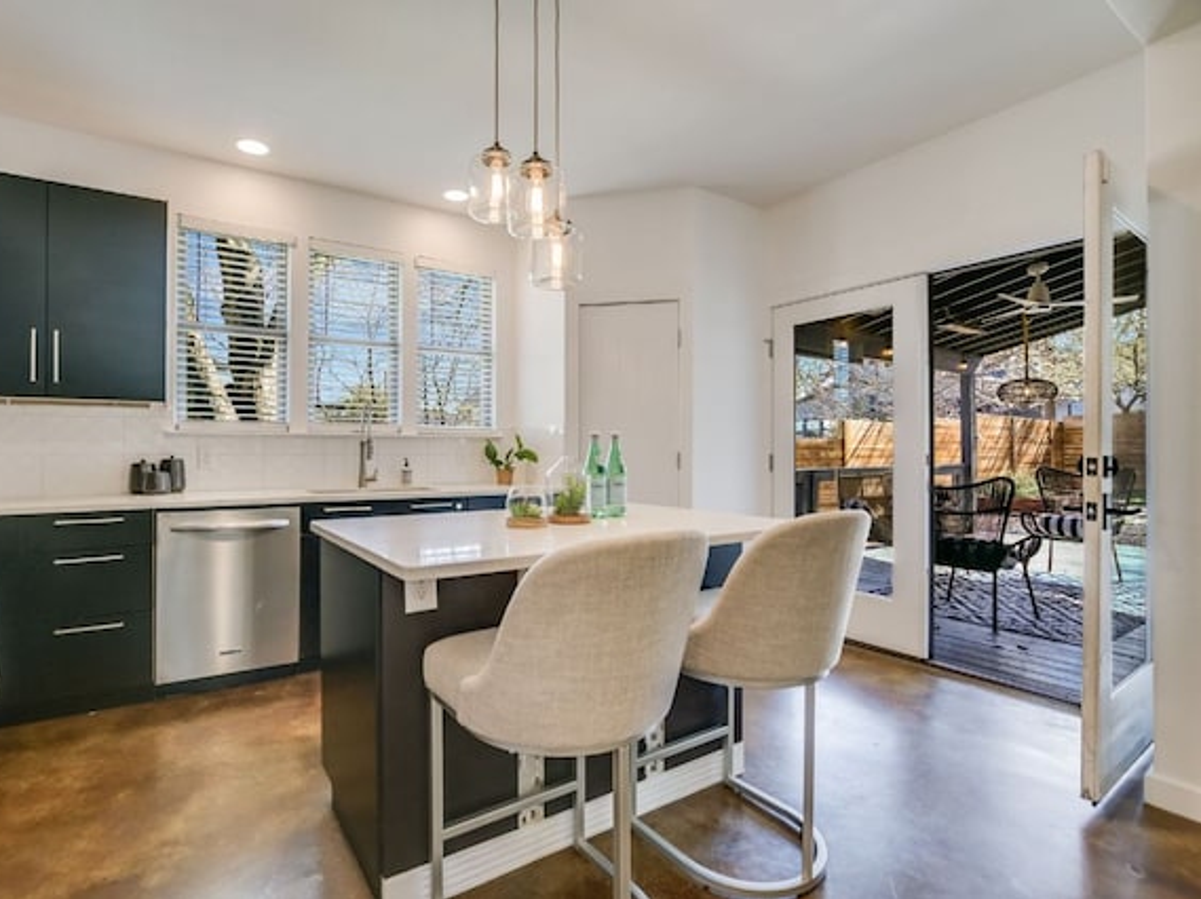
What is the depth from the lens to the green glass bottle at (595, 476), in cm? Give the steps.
Edges: (593, 433), (598, 518)
Real size across the line of sight ≈ 30.8 cm
Apparent size = √((598 - 593)² + (518 - 433)²) = 85 px
Focal length ≈ 630 px
Distance = focal length · real size / apparent size = 630 · 30.8 / 85 = 228.3 cm
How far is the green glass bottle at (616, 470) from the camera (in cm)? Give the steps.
Edges: (616, 434), (616, 517)
Real size across the line of sight ≈ 30.6 cm
Apparent size = 517 - 434 = 83 px
Distance = focal length · real size / apparent size = 630 · 30.6 / 83 = 232.3 cm
